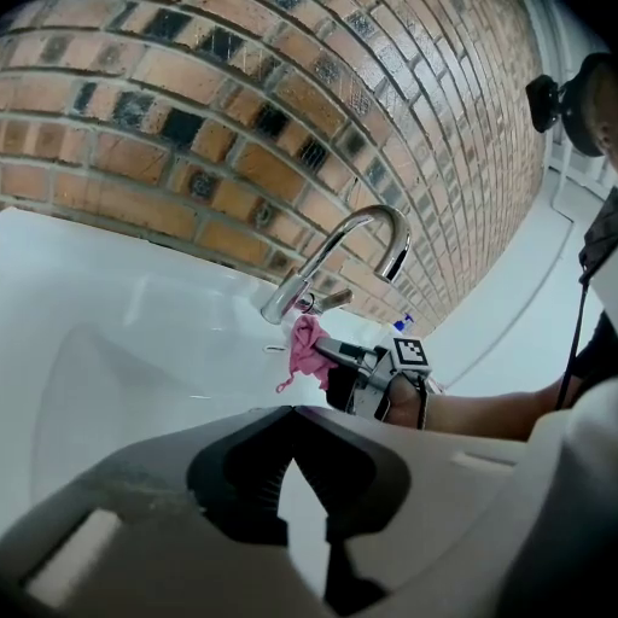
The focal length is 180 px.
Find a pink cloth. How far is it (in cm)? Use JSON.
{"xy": [307, 361], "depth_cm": 29.8}
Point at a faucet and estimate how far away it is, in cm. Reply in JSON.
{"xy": [296, 284], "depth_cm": 30.5}
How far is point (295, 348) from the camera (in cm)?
31.4
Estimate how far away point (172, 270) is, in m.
0.259
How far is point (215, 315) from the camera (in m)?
0.286
